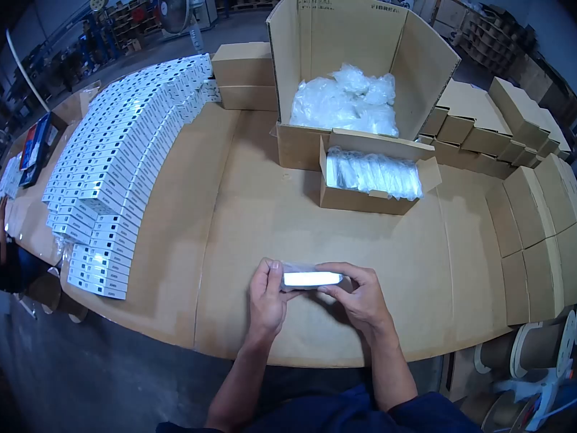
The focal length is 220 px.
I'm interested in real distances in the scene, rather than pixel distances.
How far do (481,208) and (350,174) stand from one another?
0.489 metres

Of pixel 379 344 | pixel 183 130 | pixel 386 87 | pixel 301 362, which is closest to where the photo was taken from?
pixel 379 344

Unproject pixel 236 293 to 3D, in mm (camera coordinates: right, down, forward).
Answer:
(-109, 160, 438)

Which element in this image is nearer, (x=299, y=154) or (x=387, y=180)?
(x=387, y=180)

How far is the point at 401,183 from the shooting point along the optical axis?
0.421 m

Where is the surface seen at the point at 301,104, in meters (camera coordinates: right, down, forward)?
(0.030, -0.273, 0.492)

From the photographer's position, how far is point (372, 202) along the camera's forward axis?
19.39 inches

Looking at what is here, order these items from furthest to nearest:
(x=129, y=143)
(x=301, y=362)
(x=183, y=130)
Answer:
1. (x=183, y=130)
2. (x=129, y=143)
3. (x=301, y=362)

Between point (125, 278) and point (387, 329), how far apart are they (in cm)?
58.0

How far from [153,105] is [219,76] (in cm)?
20.1

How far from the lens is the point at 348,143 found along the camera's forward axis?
41.6 cm

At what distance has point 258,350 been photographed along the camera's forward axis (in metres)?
0.302

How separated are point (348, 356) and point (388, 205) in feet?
1.162

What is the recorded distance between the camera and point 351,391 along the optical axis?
358 mm

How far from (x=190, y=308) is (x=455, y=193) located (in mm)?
769

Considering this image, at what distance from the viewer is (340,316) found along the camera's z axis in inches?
16.62

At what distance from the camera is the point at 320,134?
0.415m

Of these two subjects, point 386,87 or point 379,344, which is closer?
point 379,344

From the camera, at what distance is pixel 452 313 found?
39.5 cm

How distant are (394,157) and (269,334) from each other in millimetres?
428

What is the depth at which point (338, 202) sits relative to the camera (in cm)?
49.7

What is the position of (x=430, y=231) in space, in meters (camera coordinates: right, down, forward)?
(0.361, 0.037, 0.481)

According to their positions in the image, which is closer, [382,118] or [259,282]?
[259,282]
